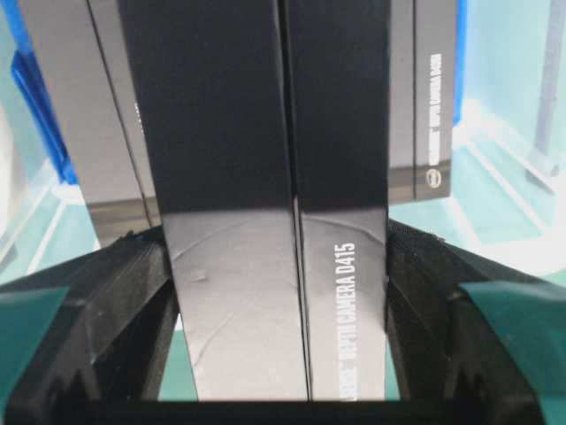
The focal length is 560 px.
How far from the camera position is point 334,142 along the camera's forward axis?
4.75 inches

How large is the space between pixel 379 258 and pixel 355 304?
0.01 meters

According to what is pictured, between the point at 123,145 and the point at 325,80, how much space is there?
0.651 feet

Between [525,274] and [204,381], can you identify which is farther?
[204,381]

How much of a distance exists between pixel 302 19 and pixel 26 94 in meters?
0.28

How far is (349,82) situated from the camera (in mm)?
115

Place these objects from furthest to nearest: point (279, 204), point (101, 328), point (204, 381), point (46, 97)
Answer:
point (46, 97)
point (204, 381)
point (279, 204)
point (101, 328)

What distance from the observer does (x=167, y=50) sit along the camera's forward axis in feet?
0.36

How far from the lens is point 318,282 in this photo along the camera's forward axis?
137mm

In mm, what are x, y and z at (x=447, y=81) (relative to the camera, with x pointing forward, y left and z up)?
(289, -89, 65)

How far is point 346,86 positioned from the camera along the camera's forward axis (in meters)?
0.12

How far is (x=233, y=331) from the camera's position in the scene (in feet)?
0.46

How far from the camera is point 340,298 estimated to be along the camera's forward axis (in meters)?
0.14

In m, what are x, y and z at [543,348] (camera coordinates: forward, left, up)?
(0.086, -0.041, -0.021)

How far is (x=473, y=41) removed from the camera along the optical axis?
0.36 metres

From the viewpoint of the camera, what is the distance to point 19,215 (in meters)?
0.32

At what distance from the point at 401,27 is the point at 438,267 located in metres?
0.19

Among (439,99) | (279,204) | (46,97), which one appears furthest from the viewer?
(46,97)

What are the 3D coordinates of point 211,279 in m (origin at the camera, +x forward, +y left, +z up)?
(0.134, 0.015, -0.017)

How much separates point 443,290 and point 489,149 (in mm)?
301

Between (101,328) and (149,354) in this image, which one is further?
(149,354)
